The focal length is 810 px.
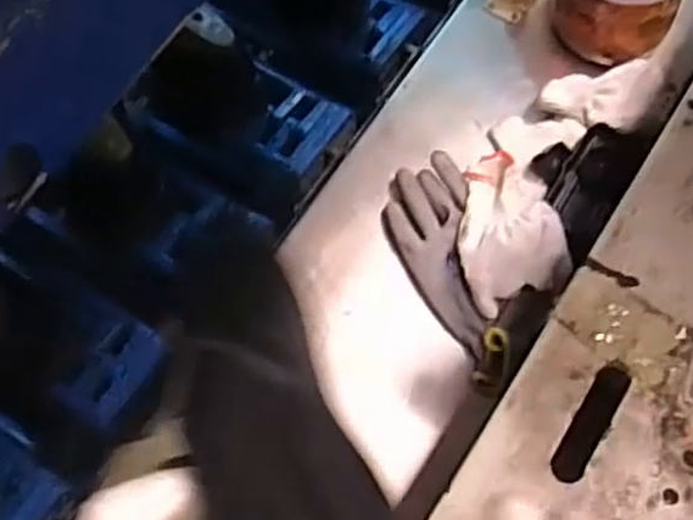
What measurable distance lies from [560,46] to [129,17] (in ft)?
1.80

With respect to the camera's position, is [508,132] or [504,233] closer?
[504,233]

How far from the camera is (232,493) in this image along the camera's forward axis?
13.25 inches

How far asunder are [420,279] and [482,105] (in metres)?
0.19

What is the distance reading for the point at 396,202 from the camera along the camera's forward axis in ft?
2.32

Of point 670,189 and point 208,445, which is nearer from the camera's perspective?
point 208,445

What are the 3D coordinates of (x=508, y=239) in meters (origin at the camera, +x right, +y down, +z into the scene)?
(0.129, -0.017, 0.636)

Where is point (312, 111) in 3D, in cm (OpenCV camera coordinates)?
(-3.3, -14.7, 79.6)

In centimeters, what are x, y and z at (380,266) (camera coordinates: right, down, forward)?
(3.0, 0.5, 69.4)

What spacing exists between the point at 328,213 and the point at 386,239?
59 millimetres

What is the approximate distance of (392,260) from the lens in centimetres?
69.2

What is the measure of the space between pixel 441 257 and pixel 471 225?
1.48 inches

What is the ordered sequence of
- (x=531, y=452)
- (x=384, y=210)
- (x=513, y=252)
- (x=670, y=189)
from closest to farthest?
(x=531, y=452) < (x=670, y=189) < (x=513, y=252) < (x=384, y=210)

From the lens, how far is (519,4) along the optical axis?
2.582 feet

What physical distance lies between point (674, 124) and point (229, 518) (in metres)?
0.42

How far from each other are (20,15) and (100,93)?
62 millimetres

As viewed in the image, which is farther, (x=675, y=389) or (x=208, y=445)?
(x=675, y=389)

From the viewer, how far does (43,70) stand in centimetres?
32.7

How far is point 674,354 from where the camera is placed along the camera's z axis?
497mm

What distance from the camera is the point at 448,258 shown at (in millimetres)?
676

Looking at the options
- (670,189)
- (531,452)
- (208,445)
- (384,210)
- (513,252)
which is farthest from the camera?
(384,210)

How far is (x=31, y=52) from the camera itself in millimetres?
316

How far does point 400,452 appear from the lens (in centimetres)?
65.2
